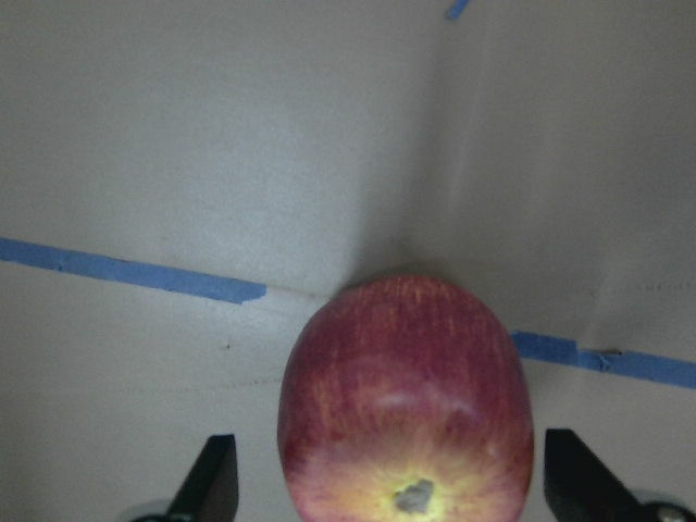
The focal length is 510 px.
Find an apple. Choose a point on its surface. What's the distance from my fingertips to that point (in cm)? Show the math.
Where the fingertips would meet: pixel (387, 443), depth ≈ 16.0 cm
Apple: pixel (405, 412), depth ≈ 12.0 cm
Forward = object depth - fingertip depth = 12.0 - 16.0 = -4.0 cm
Right of the fingertips ≈ 0.1 cm
Down from the fingertips ≈ -2.2 cm
Straight-line distance = √(forward² + right² + down²) = √((-4.0)² + 0.1² + (-2.2)²) = 4.6 cm
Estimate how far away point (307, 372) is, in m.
0.135
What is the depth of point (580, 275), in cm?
16.4
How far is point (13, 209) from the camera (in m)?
0.192
